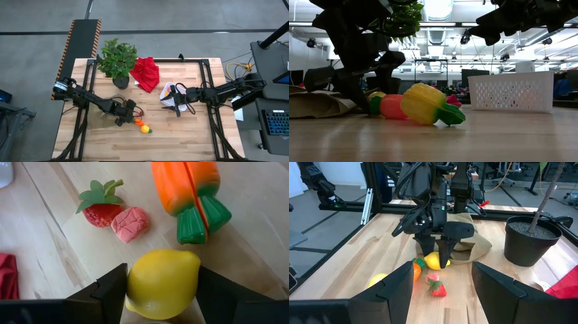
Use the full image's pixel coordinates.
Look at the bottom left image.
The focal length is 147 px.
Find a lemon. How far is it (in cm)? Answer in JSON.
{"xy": [161, 283], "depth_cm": 9.0}
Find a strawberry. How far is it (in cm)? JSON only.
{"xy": [100, 209], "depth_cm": 12.4}
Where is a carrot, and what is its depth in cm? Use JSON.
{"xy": [189, 193], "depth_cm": 8.8}
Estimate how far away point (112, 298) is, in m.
0.072
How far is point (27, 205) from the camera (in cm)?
21.5
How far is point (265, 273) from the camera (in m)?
0.110
